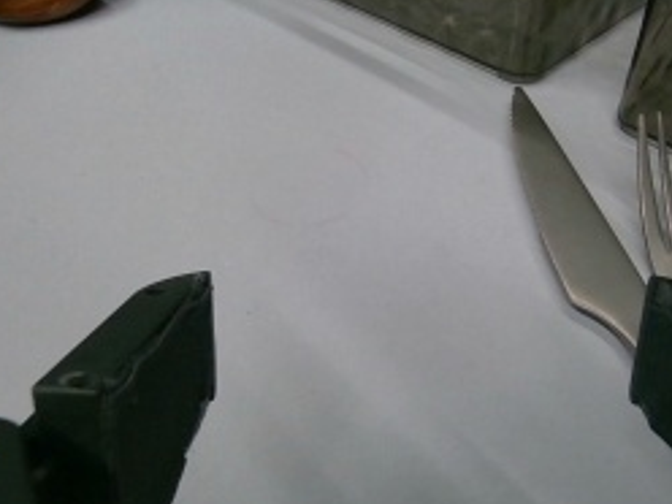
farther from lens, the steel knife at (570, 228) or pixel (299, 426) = the steel knife at (570, 228)
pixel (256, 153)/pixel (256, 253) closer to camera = pixel (256, 253)
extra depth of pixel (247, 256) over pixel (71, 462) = 115 mm
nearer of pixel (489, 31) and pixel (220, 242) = pixel (220, 242)
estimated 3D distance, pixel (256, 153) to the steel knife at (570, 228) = 110 mm
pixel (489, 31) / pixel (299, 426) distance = 163 mm
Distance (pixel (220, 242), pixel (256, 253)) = 13 mm
